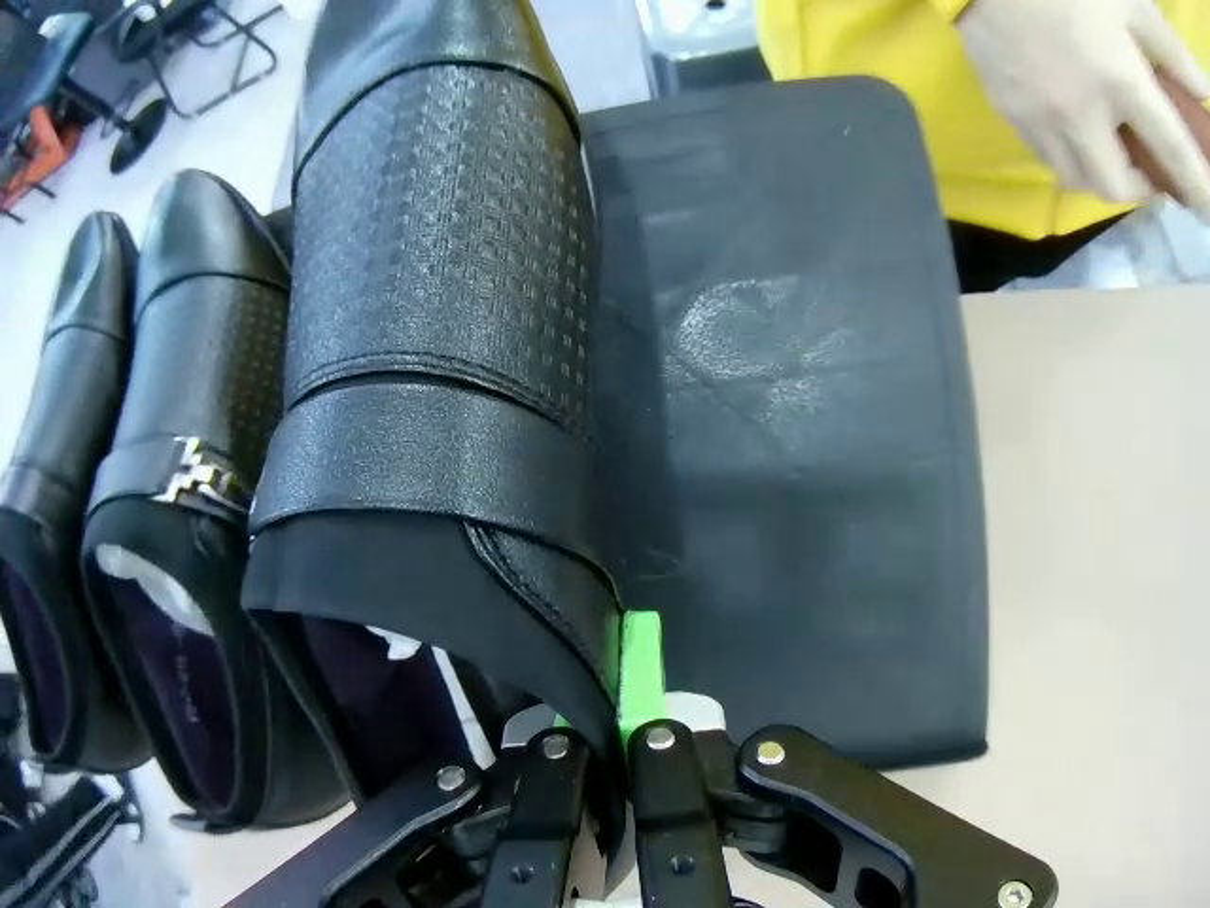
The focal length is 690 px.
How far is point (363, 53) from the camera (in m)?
0.131
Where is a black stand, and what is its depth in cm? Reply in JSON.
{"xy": [804, 436], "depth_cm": 22.3}
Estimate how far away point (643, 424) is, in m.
0.235
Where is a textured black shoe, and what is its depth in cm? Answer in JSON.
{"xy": [445, 362], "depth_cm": 11.0}
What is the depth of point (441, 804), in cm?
9.3
